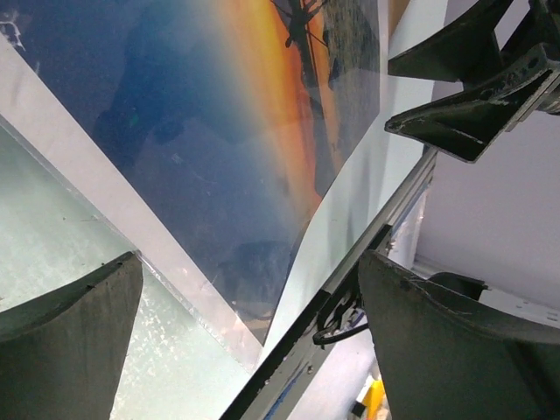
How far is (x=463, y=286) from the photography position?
0.463m

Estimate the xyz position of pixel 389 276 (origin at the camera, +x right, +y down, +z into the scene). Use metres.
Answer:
(0.033, 0.020, 0.118)

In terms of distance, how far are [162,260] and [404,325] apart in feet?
0.460

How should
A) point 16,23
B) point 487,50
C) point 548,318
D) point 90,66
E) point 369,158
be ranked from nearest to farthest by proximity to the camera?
point 16,23
point 90,66
point 487,50
point 369,158
point 548,318

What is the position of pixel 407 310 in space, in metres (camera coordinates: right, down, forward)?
(0.034, 0.027, 0.104)

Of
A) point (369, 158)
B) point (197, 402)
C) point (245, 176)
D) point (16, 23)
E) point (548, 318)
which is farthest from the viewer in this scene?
point (548, 318)

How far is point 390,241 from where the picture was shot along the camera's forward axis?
59.4 cm

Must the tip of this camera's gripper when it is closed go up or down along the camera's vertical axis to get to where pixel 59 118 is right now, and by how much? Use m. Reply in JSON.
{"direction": "up", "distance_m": 0.053}

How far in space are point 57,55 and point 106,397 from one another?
115 millimetres

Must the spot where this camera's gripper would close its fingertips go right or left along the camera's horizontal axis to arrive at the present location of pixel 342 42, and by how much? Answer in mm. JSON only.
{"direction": "right", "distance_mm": 59}

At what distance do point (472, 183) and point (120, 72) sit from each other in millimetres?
682

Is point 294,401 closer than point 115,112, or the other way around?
point 115,112

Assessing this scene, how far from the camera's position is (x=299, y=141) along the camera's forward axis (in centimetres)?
28.4

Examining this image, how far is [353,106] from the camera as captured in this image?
0.341 metres

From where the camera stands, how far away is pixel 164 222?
19.7cm

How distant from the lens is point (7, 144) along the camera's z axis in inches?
4.84

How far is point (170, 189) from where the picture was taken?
0.192m

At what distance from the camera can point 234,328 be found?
299mm

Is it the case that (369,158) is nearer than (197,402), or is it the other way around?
(197,402)

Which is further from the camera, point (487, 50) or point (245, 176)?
point (487, 50)

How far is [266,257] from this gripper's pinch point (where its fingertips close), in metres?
0.154

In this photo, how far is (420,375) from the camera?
0.096 metres

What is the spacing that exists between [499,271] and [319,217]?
0.579 metres

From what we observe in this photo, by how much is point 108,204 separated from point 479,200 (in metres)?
0.698

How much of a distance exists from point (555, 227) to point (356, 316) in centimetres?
39.8

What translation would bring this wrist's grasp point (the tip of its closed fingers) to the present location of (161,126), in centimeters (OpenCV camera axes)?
(-4.4, -5.9, 2.5)

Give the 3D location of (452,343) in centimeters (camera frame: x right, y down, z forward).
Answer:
(3.6, 2.8, 8.1)
